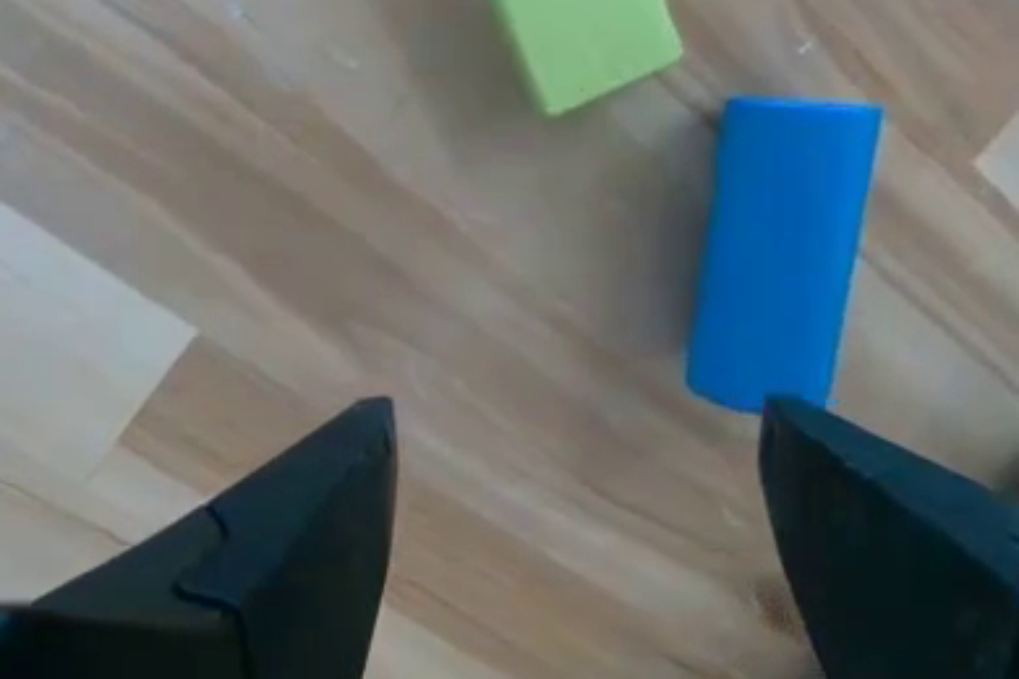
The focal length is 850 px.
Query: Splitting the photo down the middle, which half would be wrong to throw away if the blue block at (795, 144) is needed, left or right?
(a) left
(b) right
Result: b
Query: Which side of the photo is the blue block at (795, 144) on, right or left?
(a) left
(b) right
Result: b
